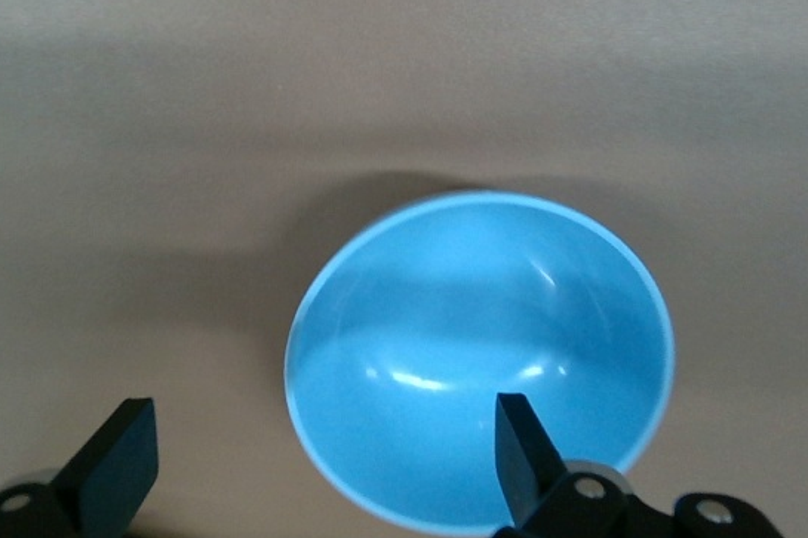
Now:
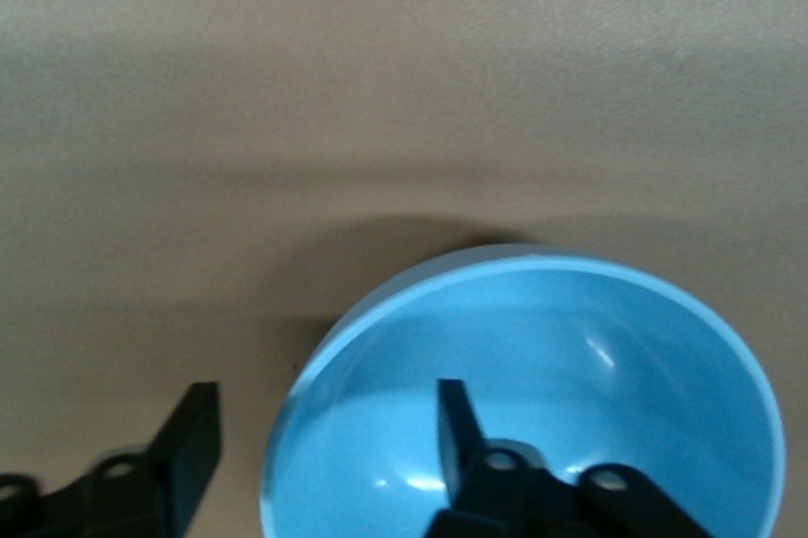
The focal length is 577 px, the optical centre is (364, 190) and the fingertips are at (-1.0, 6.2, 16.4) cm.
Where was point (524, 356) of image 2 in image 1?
[489, 285]
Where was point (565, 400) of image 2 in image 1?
[520, 322]
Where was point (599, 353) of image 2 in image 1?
[548, 283]
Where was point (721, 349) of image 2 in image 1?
[636, 282]
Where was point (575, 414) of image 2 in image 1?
[527, 333]
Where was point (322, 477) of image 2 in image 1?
[332, 372]
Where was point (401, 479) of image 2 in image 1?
[387, 374]
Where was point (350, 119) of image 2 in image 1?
[359, 94]
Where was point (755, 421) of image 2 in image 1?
[656, 344]
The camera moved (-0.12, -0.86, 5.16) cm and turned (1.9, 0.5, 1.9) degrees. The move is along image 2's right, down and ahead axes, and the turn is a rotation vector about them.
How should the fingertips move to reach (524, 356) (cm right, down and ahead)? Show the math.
Match in image 1: (489, 285)
Lens distortion: small
Corrected for the turn = (489, 285) rotated by (-1.9, -0.5, -1.9) degrees = (488, 300)
Disparity in y = 300 − 356 = -56 px
Pixels from centre = 300 − 190 = 110 px
Depth = (focal length × move down − pixels from centre × move ahead) ÷ disparity = (577 × (-0.86) − 110 × 5.16) ÷ (-56) = (-496.22 − 567.6) ÷ (-56) = -1063.82 ÷ (-56) = 19.0 cm
Right of the camera = (x − centre x) × depth ÷ focal length = (524 − 364) × 19.0 ÷ 577 = 5.3 cm
Down from the camera = (y − centre y) × depth ÷ focal length = (356 − 190) × 19.0 ÷ 577 = 5.5 cm
Offset = (right, down, depth) − fingertips = (5.3, 5.5, 19.0) − (-1.0, 6.2, 16.4) = (6.3, -0.7, 2.6) cm
If I closed now, would that point be between the fingertips? no
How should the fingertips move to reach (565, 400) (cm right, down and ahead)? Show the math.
Match in image 1: (520, 322)
Lens distortion: small
Corrected for the turn = (520, 322) rotated by (-1.9, -0.5, -1.9) degrees = (520, 337)
Disparity in y = 337 − 400 = -63 px
Pixels from centre = 337 − 190 = 147 px
Depth = (focal length × move down − pixels from centre × move ahead) ÷ disparity = (577 × (-0.86) − 147 × 5.16) ÷ (-63) = (-496.22 − 758.52) ÷ (-63) = -1254.74 ÷ (-63) = 19.9 cm
Right of the camera = (x − centre x) × depth ÷ focal length = (565 − 364) × 19.9 ÷ 577 = 6.9 cm
Down from the camera = (y − centre y) × depth ÷ focal length = (400 − 190) × 19.9 ÷ 577 = 7.2 cm
Offset = (right, down, depth) − fingertips = (6.9, 7.2, 19.9) − (-1.0, 6.2, 16.4) = (7.9, 1.0, 3.5) cm
If I closed now, would that point be between the fingertips? no
